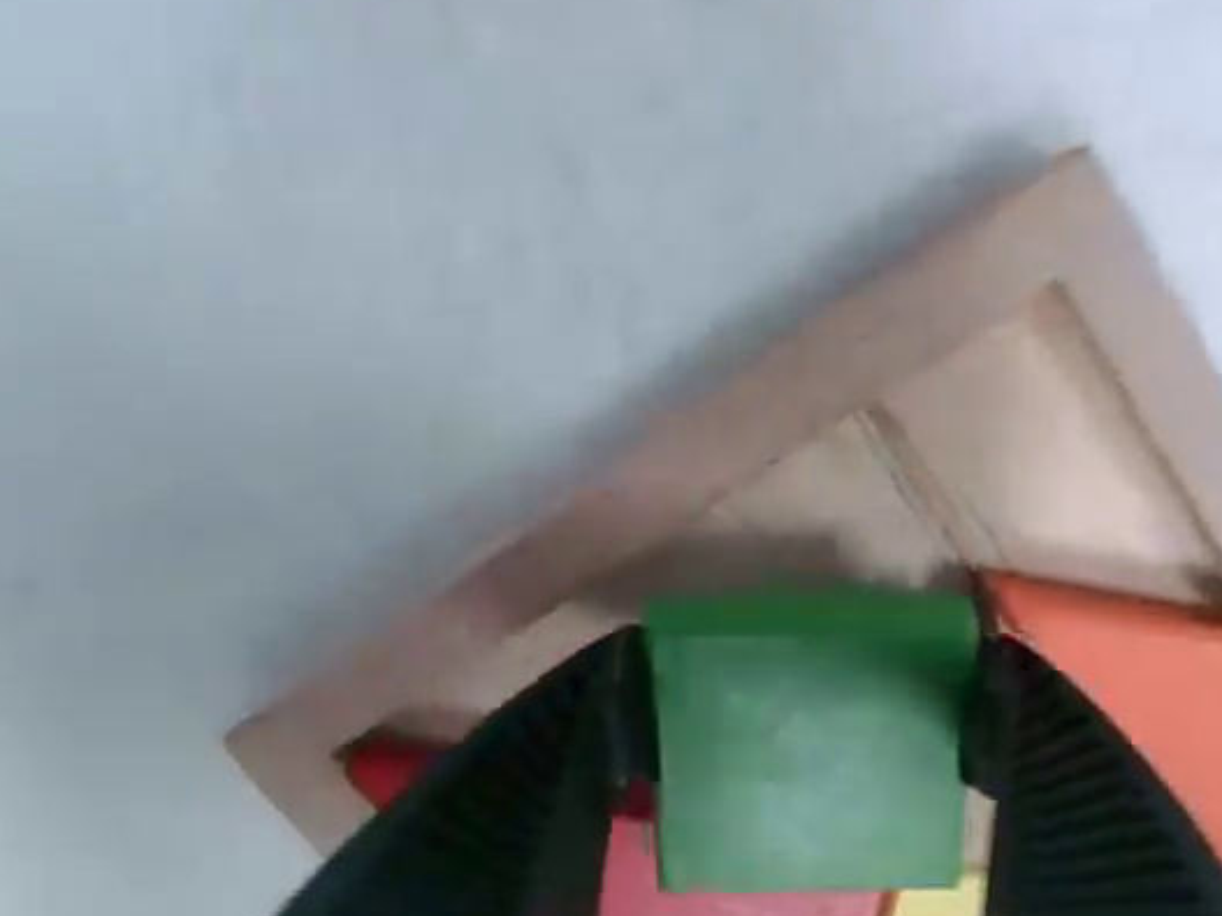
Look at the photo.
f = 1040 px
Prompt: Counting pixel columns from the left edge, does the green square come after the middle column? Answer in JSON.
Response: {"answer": "yes"}

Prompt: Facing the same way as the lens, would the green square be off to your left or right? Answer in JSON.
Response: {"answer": "right"}

